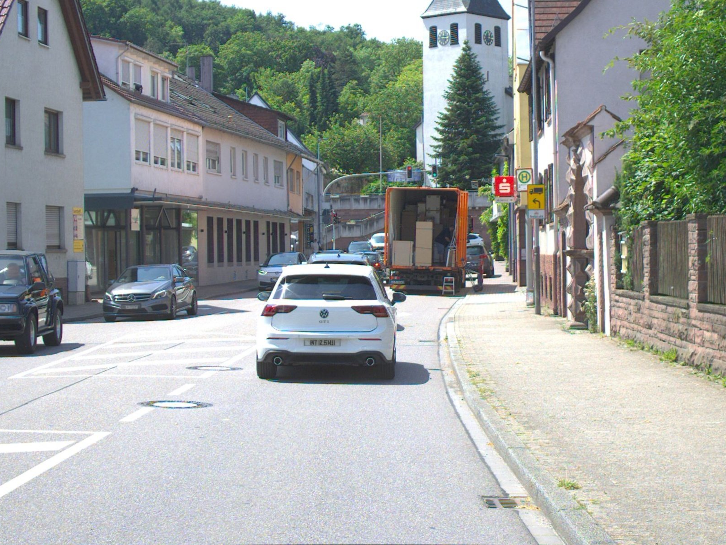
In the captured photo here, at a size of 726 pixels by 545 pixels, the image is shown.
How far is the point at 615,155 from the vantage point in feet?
96.0

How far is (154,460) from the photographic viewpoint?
1179 cm

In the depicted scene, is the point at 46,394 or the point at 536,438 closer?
the point at 536,438

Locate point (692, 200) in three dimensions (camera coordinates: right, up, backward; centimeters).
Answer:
(429, 92, -2027)

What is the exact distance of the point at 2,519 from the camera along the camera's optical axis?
353 inches

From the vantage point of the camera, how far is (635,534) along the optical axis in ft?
26.9

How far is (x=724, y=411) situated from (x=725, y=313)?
3624 mm

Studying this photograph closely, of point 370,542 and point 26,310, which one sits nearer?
point 370,542

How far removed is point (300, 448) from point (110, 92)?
39.4 meters

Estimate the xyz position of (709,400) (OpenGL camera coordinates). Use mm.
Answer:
(3410, -1251, -15334)

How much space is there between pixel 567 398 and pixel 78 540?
8.32 metres

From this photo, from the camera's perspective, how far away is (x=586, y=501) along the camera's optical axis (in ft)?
30.8

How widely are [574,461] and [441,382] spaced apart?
26.7 feet

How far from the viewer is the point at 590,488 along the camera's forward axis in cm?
989

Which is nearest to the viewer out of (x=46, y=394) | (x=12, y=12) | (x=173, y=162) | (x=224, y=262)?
(x=46, y=394)

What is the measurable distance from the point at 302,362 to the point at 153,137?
125ft

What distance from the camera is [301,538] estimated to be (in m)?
8.57

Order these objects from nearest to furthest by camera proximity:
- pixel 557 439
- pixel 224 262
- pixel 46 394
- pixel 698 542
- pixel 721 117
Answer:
pixel 698 542, pixel 557 439, pixel 46 394, pixel 721 117, pixel 224 262

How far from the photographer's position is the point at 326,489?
1037cm

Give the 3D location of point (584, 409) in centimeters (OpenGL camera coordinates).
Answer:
(214, -131, -1503)

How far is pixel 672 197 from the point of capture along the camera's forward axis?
2327 centimetres

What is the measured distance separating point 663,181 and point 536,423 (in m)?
9.30

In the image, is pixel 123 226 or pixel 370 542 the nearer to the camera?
pixel 370 542
